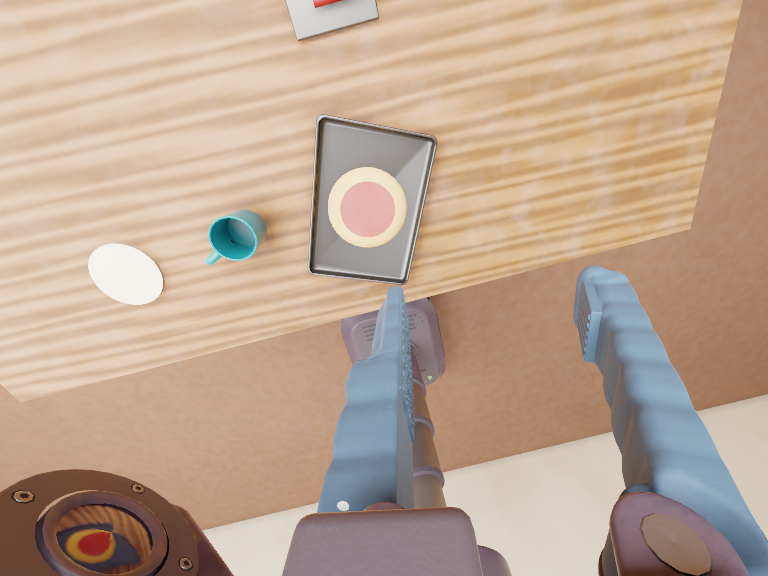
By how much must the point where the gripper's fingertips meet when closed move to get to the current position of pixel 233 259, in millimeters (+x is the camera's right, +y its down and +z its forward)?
(-217, -52, 187)

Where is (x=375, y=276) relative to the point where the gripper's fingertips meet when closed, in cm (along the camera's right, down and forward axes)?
(-3.0, -3.2, 27.5)

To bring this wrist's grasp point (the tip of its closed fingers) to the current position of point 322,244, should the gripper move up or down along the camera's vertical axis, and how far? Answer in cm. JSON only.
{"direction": "up", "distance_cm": 8.0}

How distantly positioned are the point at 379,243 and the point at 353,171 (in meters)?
0.109

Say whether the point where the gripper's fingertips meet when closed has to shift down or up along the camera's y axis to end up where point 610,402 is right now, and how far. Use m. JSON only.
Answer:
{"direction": "down", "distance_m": 0.034}

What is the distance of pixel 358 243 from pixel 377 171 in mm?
107

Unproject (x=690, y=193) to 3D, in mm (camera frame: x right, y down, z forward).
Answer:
(492, -152, 469)

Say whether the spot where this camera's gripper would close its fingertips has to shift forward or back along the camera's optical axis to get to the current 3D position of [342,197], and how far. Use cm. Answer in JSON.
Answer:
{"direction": "forward", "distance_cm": 21.1}

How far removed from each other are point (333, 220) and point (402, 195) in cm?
10.7

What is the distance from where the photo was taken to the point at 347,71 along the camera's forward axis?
1.187ft

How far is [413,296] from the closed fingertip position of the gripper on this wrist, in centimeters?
30.5

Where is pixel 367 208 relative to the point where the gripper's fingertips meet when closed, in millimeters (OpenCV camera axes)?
(-40, -128, 219)

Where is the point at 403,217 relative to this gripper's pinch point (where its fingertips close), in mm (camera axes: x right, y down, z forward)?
(13, -119, 234)

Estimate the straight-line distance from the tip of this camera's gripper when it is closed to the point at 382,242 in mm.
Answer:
262

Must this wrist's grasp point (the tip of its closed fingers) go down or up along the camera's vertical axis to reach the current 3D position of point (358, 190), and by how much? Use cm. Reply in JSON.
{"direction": "up", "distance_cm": 15.1}

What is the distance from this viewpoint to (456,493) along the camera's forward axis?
190.1 cm

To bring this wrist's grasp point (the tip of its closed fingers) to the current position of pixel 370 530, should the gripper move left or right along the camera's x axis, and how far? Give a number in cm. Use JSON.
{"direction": "left", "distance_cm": 1.8}

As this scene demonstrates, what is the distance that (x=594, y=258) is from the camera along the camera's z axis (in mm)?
1413

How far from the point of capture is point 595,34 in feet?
1.206

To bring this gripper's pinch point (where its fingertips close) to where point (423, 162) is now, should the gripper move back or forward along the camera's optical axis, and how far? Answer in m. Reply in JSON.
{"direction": "forward", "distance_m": 0.208}
